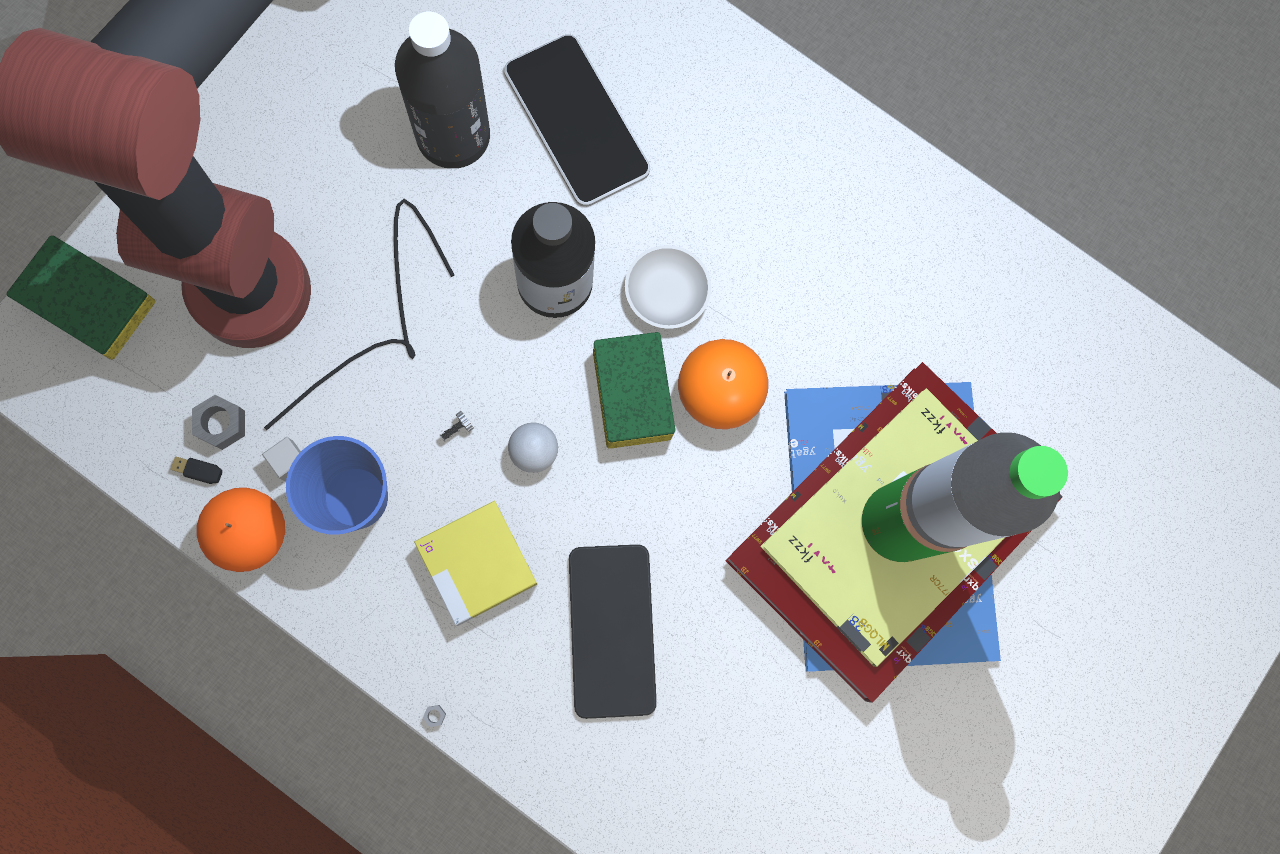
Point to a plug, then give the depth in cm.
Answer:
(197,470), 96.9 cm

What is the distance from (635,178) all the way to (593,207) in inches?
1.82

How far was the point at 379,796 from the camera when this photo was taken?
1813mm

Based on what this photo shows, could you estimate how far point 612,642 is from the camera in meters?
0.966

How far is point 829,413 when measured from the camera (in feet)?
3.316

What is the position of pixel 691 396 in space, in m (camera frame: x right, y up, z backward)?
(0.043, 0.026, -0.961)

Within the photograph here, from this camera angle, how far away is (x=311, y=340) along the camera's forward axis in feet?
3.300

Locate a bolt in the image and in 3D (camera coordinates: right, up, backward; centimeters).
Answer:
(457,426), at (-15.7, 0.0, -98.7)

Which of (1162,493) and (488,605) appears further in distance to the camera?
(1162,493)

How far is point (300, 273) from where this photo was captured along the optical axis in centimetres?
98.2

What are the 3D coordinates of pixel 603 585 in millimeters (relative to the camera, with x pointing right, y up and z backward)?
(-31, -134, -974)

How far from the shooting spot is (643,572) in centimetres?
97.8

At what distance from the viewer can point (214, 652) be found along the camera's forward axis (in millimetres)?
1838

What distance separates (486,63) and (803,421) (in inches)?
17.37

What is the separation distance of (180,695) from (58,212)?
0.843 m

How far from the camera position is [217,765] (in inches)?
66.98

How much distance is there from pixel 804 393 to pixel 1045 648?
0.303 metres

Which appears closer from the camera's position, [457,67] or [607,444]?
[457,67]

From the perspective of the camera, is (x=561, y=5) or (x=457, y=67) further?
(x=561, y=5)
